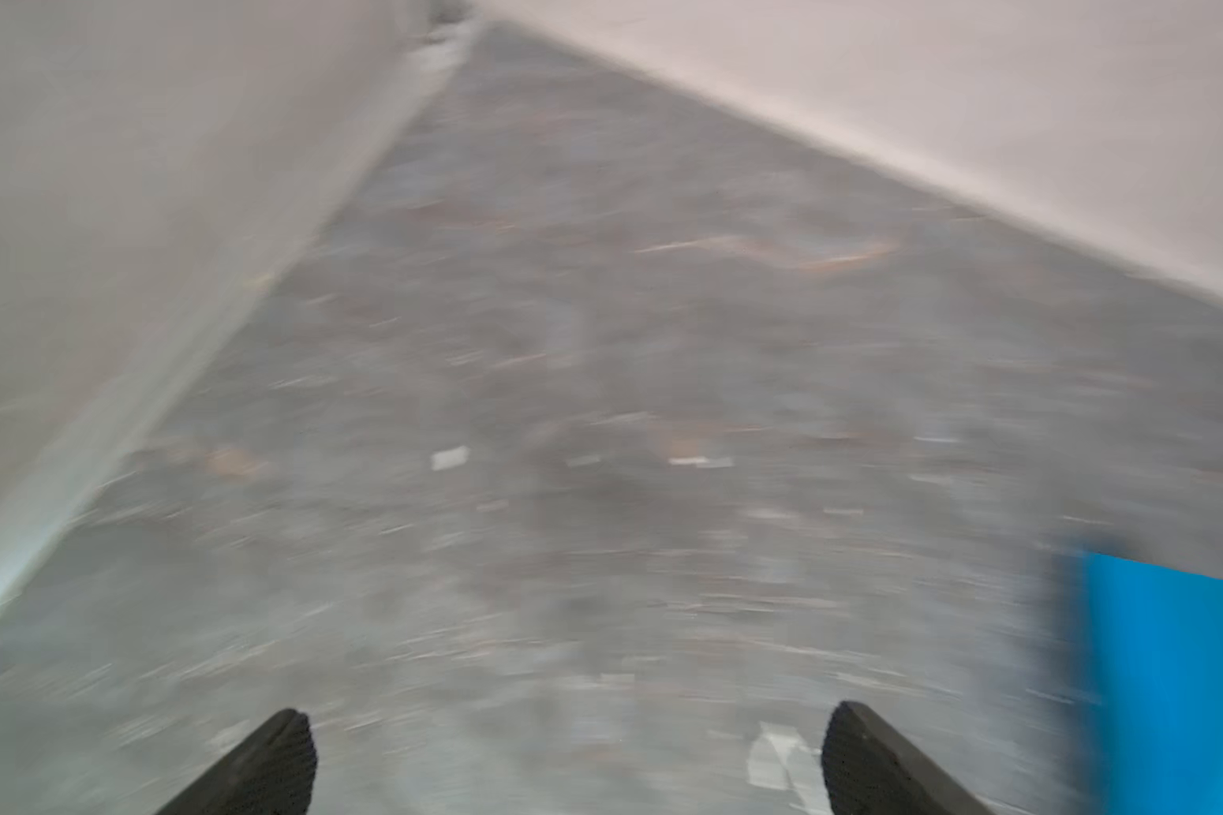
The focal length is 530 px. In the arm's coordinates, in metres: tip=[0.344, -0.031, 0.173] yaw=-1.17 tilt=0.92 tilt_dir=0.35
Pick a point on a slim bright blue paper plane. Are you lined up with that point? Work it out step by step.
Slim bright blue paper plane: pixel (1179, 679)
Going straight down, the gripper lands at: (538, 733)
Error right in the image ≈ 0.289 m
Error up in the image ≈ 0.019 m
Image right, in the arm's axes = (cos(yaw), sin(yaw)) = (cos(-1.17), sin(-1.17)) = (0.390, -0.921)
Image up, in the arm's axes = (-sin(yaw), cos(yaw)) = (0.921, 0.390)
Move = error right × image right + error up × image up = 0.289 × (0.390, -0.921) + 0.019 × (0.921, 0.390) = (0.130, -0.259) m
Goal = tip + move = (0.344, -0.031) + (0.130, -0.259) = (0.474, -0.290) m
Length of the move = √(0.130² + (-0.259)²) = 0.290 m
Lined up (within 0.02 m)? 0.290 ≥ 0.02, so no
